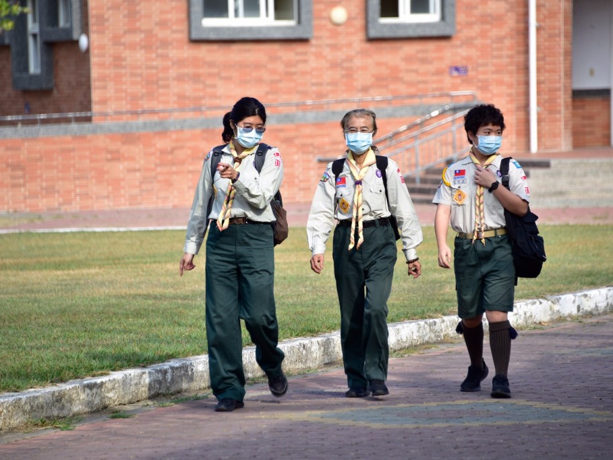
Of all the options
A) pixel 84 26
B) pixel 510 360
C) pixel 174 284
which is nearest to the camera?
pixel 510 360

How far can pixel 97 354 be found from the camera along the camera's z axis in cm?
1525

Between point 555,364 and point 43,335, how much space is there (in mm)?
4104

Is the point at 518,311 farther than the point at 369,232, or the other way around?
the point at 518,311

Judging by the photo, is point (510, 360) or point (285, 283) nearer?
point (510, 360)

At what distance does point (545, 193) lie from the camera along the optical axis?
38585mm

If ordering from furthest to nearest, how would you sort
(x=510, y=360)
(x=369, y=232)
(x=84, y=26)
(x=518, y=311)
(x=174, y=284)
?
(x=84, y=26)
(x=174, y=284)
(x=518, y=311)
(x=510, y=360)
(x=369, y=232)

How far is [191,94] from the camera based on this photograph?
150 ft

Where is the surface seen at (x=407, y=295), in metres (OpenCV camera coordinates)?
(0.99, 0.64, 20.86)

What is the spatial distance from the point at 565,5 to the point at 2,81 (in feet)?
49.7

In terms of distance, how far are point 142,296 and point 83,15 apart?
83.6 feet

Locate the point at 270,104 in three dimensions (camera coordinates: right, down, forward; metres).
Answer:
(-0.77, -2.71, 45.88)

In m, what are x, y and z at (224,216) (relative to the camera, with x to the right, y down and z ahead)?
(-0.51, -0.09, 13.18)

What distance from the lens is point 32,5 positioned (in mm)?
51139

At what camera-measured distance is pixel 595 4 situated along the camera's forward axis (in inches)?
1967

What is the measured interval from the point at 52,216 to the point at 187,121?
13.9ft

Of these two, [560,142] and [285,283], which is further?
[560,142]

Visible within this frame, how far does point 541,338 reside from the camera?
18012mm

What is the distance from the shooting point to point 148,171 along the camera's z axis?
44069mm

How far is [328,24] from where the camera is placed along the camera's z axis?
46718 millimetres

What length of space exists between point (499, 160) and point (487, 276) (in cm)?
82

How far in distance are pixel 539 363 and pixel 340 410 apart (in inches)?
120

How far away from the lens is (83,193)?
4335cm
